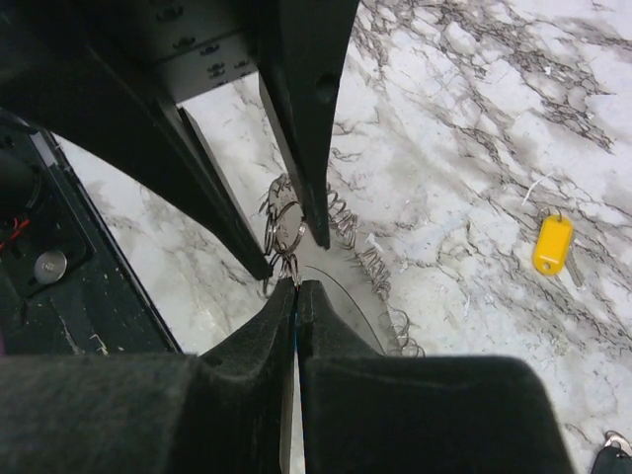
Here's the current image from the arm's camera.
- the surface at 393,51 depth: 37 cm
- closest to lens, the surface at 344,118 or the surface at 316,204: the surface at 316,204
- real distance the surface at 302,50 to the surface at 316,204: 6 cm
